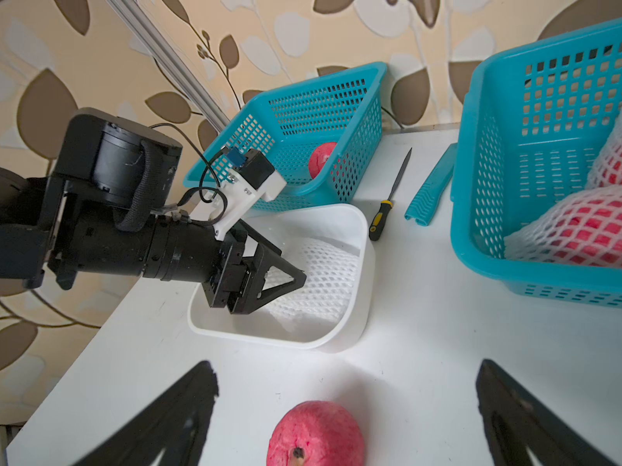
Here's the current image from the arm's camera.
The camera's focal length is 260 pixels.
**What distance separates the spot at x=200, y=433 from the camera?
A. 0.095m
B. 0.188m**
A.

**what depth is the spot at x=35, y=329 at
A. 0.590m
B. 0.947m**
A.

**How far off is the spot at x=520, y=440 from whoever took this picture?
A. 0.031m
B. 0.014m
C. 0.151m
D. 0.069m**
D.

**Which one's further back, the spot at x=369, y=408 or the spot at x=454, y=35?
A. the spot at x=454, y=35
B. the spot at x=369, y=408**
A.

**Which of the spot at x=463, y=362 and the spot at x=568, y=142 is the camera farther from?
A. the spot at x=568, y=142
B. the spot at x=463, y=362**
A.

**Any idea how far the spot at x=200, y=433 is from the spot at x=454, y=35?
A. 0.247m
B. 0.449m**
B.

